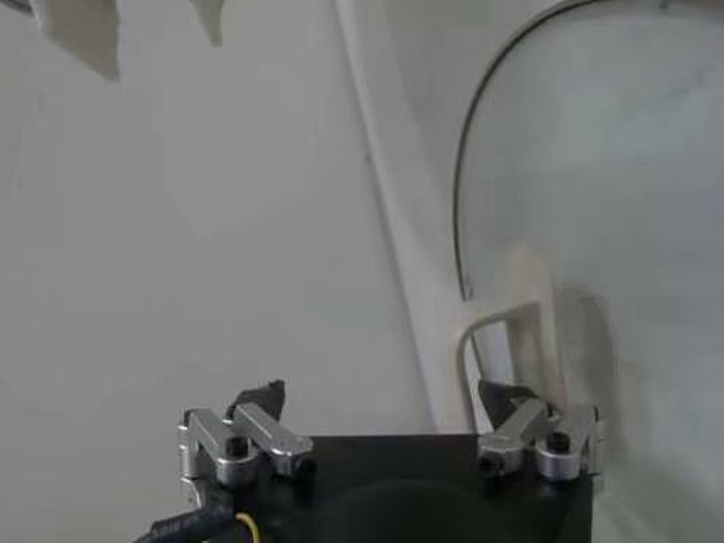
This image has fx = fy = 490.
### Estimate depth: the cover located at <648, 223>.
The cover located at <648, 223> has a depth from the camera of 16.2 cm.

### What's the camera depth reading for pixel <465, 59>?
Along the camera's viewing axis, pixel <465, 59> is 26.0 cm out.

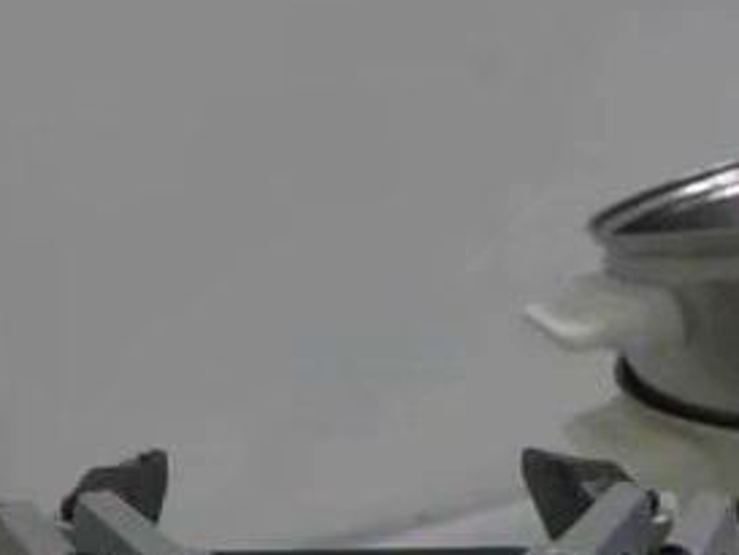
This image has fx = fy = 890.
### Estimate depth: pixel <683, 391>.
Pixel <683, 391> has a depth from the camera of 35.7 cm.

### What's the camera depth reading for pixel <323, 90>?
Along the camera's viewing axis, pixel <323, 90> is 65.8 cm out.

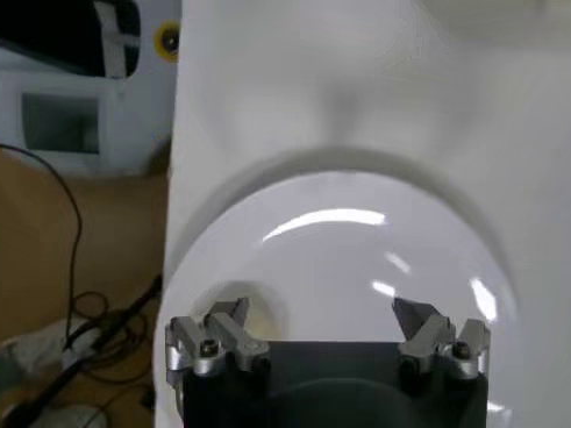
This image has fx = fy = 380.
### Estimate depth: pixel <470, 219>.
Pixel <470, 219> has a depth from the camera of 33.8 cm.

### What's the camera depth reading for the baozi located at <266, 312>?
Along the camera's viewing axis, the baozi located at <266, 312> is 34.4 cm out.

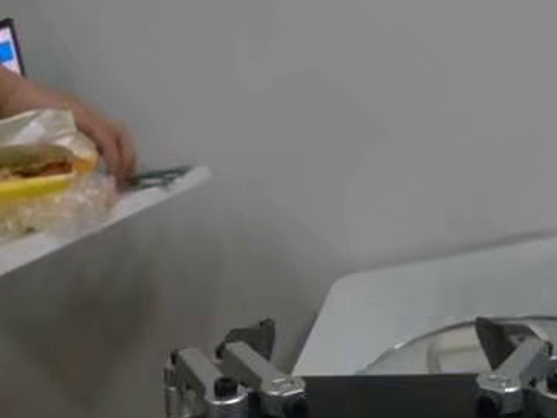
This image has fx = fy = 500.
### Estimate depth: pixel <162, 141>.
Pixel <162, 141> has a depth from the camera of 79.1 cm.

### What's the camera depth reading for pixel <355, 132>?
Along the camera's viewing axis, pixel <355, 132> is 69.4 cm out.

